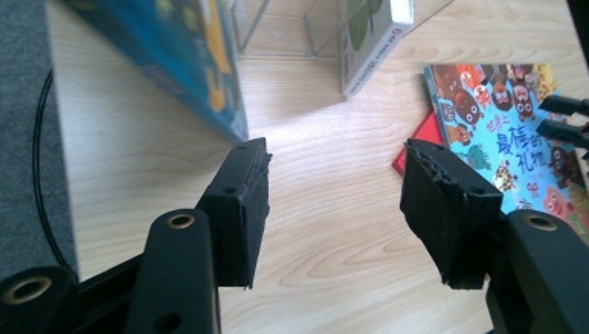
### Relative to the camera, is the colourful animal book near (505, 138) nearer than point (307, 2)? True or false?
false

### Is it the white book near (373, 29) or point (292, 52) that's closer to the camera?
the white book near (373, 29)

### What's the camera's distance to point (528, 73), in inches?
18.6 in

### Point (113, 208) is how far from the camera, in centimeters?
25.3 cm

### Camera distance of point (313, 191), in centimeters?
32.2 cm

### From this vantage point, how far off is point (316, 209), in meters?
0.320 m

